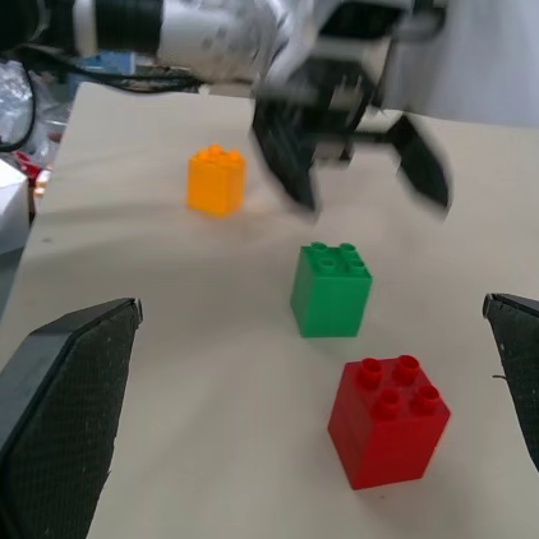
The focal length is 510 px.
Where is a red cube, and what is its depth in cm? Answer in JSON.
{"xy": [390, 422], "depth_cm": 17.5}
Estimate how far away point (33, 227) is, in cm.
32.1
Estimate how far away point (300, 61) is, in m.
0.28
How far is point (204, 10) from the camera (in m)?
0.31
